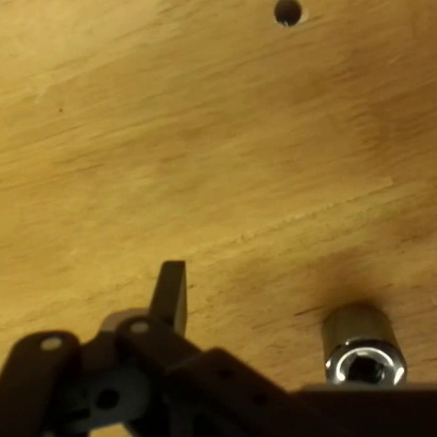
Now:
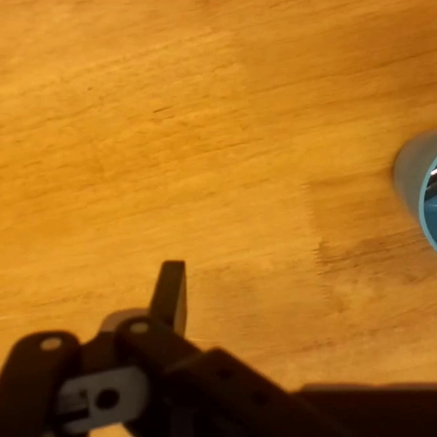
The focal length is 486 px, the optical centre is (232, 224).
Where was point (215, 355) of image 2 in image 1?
on the gripper
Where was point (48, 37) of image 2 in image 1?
[110, 218]
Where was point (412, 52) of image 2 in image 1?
out of view
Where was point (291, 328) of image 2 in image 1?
out of view
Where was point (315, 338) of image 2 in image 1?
out of view
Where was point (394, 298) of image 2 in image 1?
out of view
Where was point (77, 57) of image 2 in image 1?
[157, 245]
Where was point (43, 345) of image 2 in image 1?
on the gripper
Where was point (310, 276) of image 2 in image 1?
out of view
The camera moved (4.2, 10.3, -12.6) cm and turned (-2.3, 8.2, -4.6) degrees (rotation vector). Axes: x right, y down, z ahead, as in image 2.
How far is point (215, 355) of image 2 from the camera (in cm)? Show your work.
In image 1: it moves with the camera, so can't triangulate
Depth: about 9.6 cm
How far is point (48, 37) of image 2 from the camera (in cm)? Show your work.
In image 1: (110, 218)
Lens distortion: small
With the camera's turn undone = (110, 218) rotated by (2.3, -8.2, 4.6) degrees = (34, 185)
Parallax in y = 185 - 37 = 148 px
Pixels from centre = 185 - 224 = -39 px
Depth = (focal length * move down - pixels from centre * move ahead) / parallax = (486 * 10.3 - (-39) * (-12.6)) / 148 = (5005.8 - 491.4) / 148 = 4514.4 / 148 = 30.5 cm
